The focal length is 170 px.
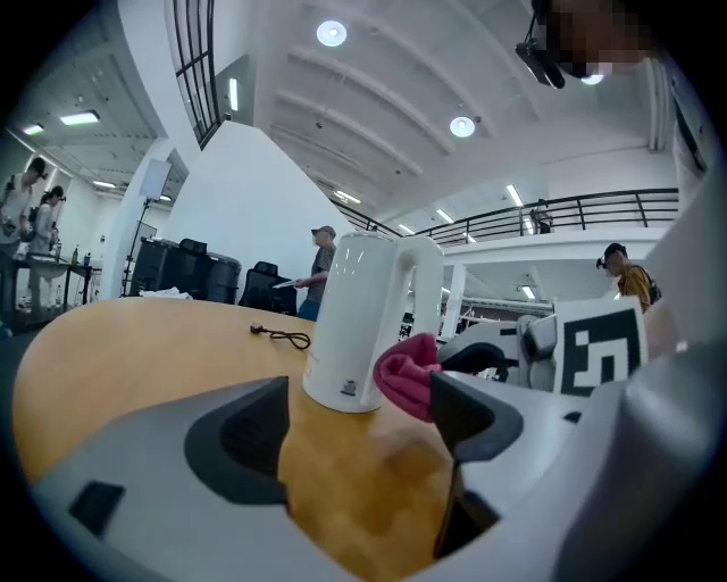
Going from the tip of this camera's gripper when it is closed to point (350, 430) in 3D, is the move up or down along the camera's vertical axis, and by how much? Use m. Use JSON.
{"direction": "down", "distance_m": 0.118}

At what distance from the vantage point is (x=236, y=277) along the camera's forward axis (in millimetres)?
1985

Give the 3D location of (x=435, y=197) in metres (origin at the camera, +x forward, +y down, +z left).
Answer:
(5.306, -3.354, -2.589)

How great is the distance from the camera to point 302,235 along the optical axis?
2.90m

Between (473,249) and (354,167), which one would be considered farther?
(354,167)

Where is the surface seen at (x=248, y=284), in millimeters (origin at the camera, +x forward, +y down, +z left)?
(2108, -110, 1554)

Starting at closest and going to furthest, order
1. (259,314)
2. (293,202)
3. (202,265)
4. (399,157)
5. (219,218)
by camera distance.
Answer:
(259,314)
(202,265)
(219,218)
(293,202)
(399,157)

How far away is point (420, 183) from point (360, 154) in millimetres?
2451

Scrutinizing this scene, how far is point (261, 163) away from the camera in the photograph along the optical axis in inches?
93.66

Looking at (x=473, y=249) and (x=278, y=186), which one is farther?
(x=473, y=249)

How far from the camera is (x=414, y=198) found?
19.900ft

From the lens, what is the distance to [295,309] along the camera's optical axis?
2741 mm

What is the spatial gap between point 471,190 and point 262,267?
635.8cm

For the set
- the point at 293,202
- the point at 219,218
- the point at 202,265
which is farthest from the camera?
the point at 293,202

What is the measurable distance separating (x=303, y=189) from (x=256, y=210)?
3.158 feet

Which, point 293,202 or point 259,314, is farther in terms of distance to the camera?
point 293,202

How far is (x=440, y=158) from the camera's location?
462.7 cm

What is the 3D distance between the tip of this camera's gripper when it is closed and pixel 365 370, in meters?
0.12

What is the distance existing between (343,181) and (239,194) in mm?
5625

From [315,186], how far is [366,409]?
11.834ft

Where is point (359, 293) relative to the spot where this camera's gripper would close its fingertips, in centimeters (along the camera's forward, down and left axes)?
(12.0, -5.2, 1.1)

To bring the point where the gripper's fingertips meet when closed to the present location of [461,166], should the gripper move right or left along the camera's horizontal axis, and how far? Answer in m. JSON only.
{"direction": "right", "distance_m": 3.092}

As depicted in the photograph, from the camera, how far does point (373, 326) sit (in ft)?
0.75

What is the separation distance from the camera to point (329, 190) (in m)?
6.91

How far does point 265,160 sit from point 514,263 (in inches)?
202.40

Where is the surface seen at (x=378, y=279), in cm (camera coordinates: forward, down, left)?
(23.3, -1.9, -2.3)

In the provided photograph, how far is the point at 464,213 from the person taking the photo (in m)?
5.86
